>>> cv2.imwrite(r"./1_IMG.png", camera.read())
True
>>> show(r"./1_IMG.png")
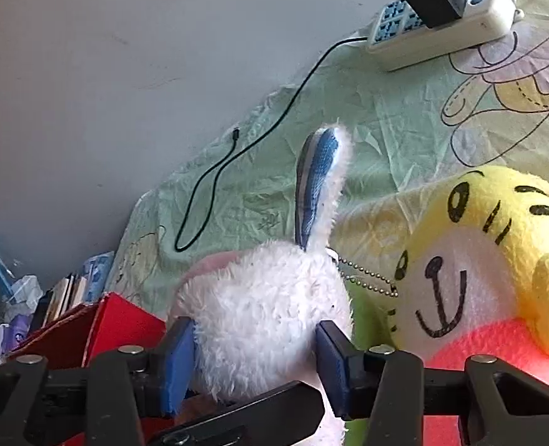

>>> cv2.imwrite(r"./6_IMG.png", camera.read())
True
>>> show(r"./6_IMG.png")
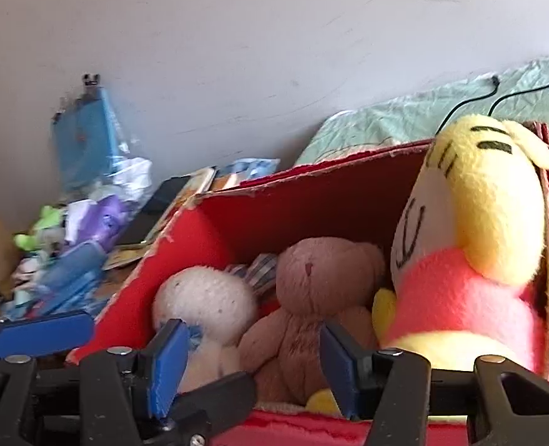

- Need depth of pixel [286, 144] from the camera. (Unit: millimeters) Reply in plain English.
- Estimated at 849 mm.
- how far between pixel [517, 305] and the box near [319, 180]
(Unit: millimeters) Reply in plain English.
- 201 mm
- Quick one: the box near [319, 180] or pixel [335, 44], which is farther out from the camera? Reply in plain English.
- Pixel [335, 44] sits farther back.
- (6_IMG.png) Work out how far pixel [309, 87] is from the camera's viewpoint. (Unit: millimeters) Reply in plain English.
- 751 mm.
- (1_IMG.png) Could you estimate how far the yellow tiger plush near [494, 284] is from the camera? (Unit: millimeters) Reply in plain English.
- It's 176 mm away.
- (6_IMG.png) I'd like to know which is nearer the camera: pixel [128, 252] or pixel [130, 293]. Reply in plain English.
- Pixel [130, 293] is in front.
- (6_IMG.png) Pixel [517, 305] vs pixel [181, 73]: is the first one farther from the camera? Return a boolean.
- False
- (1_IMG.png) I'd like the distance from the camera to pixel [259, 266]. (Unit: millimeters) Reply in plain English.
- Maybe 154 mm.
